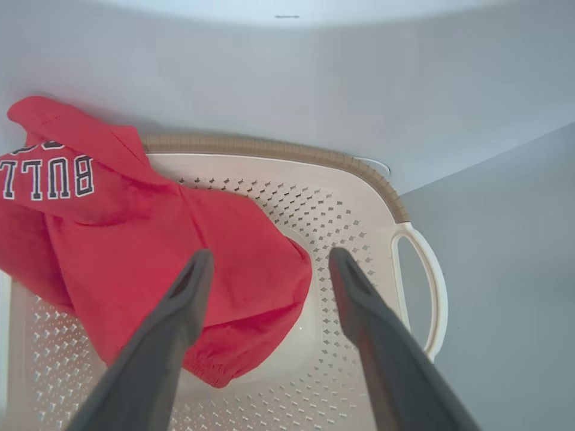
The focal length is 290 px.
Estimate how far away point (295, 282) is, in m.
0.278
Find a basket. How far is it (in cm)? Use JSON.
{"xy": [306, 157], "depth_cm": 23.9}
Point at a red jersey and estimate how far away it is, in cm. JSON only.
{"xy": [127, 251], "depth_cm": 21.0}
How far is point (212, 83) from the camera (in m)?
0.167
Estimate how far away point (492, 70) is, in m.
0.147
